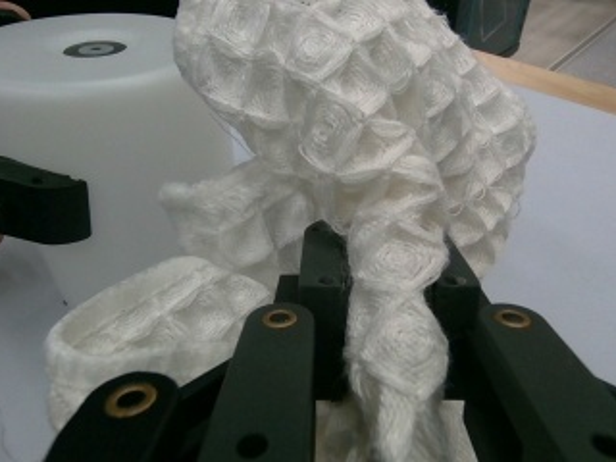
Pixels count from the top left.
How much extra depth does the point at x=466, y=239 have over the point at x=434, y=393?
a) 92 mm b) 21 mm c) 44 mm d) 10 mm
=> c)
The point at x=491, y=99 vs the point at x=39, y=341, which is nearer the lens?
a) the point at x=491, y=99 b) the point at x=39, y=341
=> a)
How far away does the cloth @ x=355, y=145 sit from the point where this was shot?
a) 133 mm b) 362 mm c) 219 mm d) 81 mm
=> d)
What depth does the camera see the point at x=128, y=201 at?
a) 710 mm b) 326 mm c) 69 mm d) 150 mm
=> d)
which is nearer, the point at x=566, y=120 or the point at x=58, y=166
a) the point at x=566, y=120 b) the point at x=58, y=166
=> b)
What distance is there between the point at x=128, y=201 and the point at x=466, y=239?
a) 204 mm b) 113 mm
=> b)
